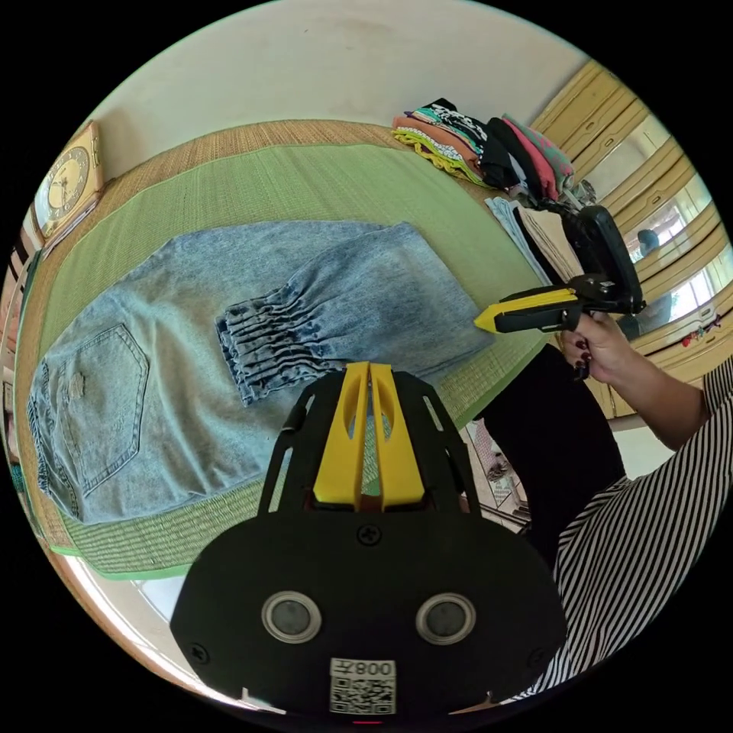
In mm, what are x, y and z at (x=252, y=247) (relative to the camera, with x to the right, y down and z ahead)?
(-163, -174, 237)

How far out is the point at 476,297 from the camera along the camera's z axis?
0.33 metres

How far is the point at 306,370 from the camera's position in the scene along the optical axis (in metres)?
0.20

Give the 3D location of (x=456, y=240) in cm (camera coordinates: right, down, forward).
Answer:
(17.7, -27.6, 37.1)

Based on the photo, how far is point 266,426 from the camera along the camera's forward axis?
0.19 metres

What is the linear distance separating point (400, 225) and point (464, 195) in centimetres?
40.3

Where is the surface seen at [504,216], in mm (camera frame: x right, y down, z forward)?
(400, -473, 464)

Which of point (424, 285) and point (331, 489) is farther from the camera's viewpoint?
point (424, 285)

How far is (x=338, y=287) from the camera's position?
0.25 m

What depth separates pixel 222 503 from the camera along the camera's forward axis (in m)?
0.16

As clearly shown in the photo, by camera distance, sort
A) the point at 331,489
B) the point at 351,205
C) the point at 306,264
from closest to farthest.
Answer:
the point at 331,489, the point at 306,264, the point at 351,205

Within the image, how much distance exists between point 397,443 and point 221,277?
0.950 feet

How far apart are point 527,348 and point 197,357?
1.639ft

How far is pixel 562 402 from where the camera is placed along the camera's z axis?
30.0 cm

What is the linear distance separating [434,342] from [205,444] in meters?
0.29

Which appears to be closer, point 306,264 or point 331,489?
point 331,489

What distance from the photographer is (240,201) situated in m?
0.27

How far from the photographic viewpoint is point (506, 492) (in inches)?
35.62

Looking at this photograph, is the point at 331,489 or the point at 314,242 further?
the point at 314,242

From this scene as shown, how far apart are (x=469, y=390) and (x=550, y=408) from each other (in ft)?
0.69

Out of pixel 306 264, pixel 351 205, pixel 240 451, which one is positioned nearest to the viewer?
pixel 240 451

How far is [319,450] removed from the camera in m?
0.07

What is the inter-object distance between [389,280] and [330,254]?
0.09m
